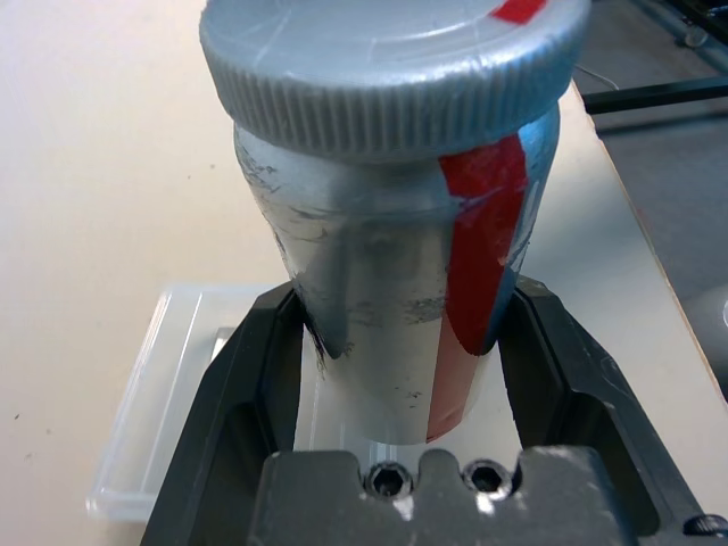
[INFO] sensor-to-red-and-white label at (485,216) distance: 7.4 cm
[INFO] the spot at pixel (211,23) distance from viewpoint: 6.5 cm
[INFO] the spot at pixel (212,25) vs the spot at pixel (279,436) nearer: The spot at pixel (212,25)
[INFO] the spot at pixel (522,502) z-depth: 6.1 cm
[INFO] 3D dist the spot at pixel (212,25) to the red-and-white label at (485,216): 5.1 cm
